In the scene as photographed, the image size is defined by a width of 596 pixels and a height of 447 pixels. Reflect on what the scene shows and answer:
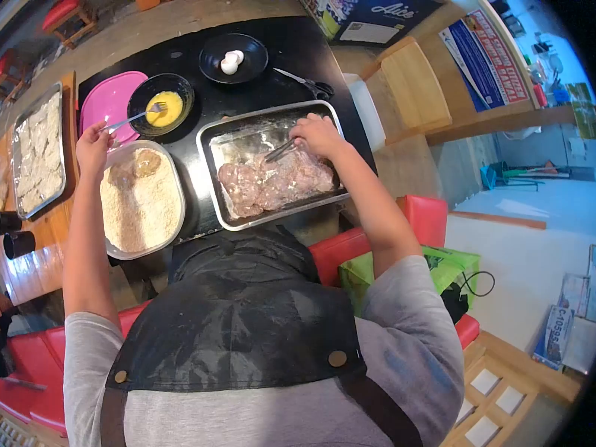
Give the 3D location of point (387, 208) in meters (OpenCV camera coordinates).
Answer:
(0.143, -0.023, 0.345)

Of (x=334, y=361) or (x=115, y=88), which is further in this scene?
(x=115, y=88)

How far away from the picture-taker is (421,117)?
2.243ft

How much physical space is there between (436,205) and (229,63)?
103.6 centimetres

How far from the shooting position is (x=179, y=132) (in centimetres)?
47.4

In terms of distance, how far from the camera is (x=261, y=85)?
513 millimetres

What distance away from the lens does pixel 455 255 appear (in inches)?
23.13

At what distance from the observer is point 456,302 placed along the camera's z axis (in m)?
0.51

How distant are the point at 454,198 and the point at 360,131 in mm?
1580

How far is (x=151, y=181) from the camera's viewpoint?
1.355 ft

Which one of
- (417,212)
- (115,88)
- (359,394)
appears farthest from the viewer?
(417,212)

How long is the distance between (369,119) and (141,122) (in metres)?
0.84

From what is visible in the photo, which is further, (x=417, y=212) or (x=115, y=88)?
(x=417, y=212)

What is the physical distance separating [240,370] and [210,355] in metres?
0.03

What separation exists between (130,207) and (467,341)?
0.97 meters

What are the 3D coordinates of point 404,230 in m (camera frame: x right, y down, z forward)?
(0.168, 0.011, 0.331)

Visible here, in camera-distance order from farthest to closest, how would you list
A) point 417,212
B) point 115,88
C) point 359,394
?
point 417,212 → point 115,88 → point 359,394

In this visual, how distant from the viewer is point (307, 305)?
206mm

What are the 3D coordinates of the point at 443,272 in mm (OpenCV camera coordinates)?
(419, 134, 545)

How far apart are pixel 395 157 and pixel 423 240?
73.1cm

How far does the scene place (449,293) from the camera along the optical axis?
0.52 meters

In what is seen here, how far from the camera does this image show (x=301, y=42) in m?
0.53
